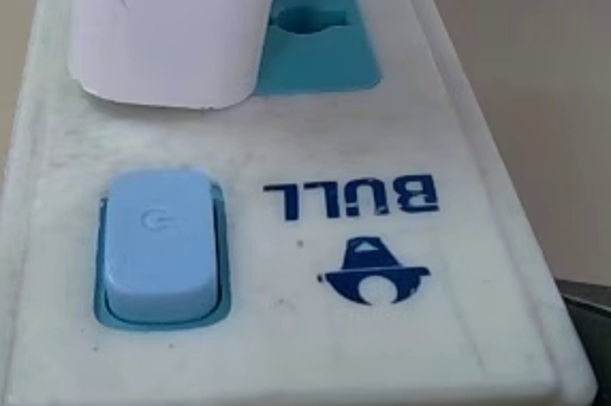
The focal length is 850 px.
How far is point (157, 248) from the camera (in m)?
0.079
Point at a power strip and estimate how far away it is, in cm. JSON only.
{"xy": [274, 338], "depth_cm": 7.5}
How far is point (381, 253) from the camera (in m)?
0.081
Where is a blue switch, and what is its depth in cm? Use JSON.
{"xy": [161, 248], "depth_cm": 7.9}
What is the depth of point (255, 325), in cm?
7.6
